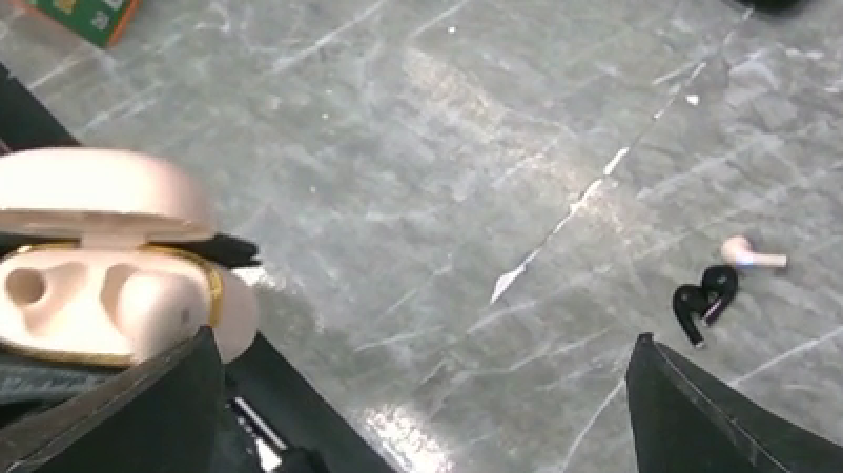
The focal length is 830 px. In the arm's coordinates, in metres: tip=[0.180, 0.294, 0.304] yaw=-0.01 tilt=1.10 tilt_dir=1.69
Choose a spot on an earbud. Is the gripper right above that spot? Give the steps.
Earbud: pixel (160, 307)
Spot straight below the gripper: (587, 402)
Gap right in the picture ≈ -0.044 m
Gap up in the picture ≈ 0.009 m
Picture right, in the arm's axes = (cos(yaw), sin(yaw)) = (cos(-0.01), sin(-0.01)) = (1.000, -0.010)
Picture up, in the arm's axes = (-sin(yaw), cos(yaw)) = (0.010, 1.000)
Move = gap right × picture right + gap up × picture up = -0.044 × (1.000, -0.010) + 0.009 × (0.010, 1.000) = (-0.044, 0.009) m
Target = tip + move = (0.180, 0.294) + (-0.044, 0.009) = (0.136, 0.303) m
Length of the move = √((-0.044)² + 0.009²) = 0.045 m
Lined up (within 0.02 m)? 0.045 ≥ 0.02, so no
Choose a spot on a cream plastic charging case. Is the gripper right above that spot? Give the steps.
Cream plastic charging case: pixel (99, 297)
Spot straight below the gripper: (587, 402)
Gap right in the picture ≈ -0.065 m
Gap up in the picture ≈ 0.012 m
Picture right, in the arm's axes = (cos(yaw), sin(yaw)) = (cos(-0.01), sin(-0.01)) = (1.000, -0.010)
Picture up, in the arm's axes = (-sin(yaw), cos(yaw)) = (0.010, 1.000)
Move = gap right × picture right + gap up × picture up = -0.065 × (1.000, -0.010) + 0.012 × (0.010, 1.000) = (-0.065, 0.013) m
Target = tip + move = (0.180, 0.294) + (-0.065, 0.013) = (0.115, 0.307) m
Length of the move = √((-0.065)² + 0.013²) = 0.066 m
Lined up (within 0.02 m)? 0.066 ≥ 0.02, so no
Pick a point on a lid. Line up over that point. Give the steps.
Lid: pixel (38, 192)
Spot straight below the gripper: (587, 402)
Gap right in the picture ≈ -0.066 m
Gap up in the picture ≈ 0.029 m
Picture right, in the arm's axes = (cos(yaw), sin(yaw)) = (cos(-0.01), sin(-0.01)) = (1.000, -0.010)
Picture up, in the arm's axes = (-sin(yaw), cos(yaw)) = (0.010, 1.000)
Move = gap right × picture right + gap up × picture up = -0.066 × (1.000, -0.010) + 0.029 × (0.010, 1.000) = (-0.066, 0.030) m
Target = tip + move = (0.180, 0.294) + (-0.066, 0.030) = (0.114, 0.324) m
Length of the move = √((-0.066)² + 0.030²) = 0.072 m
Lined up before moving (within 0.02 m)? 0.072 ≥ 0.02, so no
